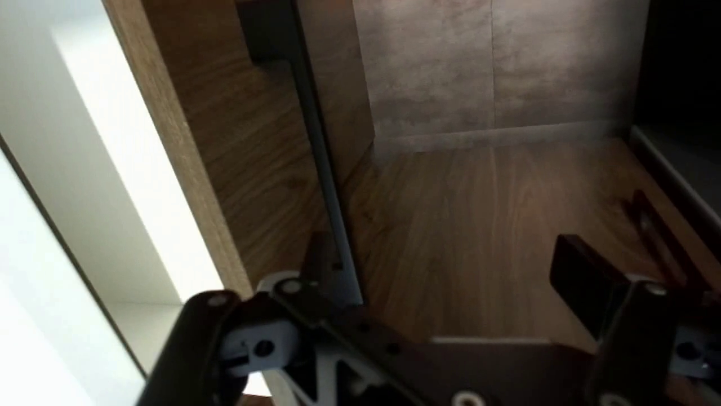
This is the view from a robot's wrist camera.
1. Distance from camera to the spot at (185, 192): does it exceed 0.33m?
no
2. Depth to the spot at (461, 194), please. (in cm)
The camera is 71.4cm from the spot at (461, 194).
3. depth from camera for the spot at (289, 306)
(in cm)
Somewhere near 10.7cm.
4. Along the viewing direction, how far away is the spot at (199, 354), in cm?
Roughly 8.8cm from the viewpoint.
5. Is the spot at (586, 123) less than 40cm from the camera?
no
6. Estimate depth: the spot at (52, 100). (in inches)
13.2in or so.
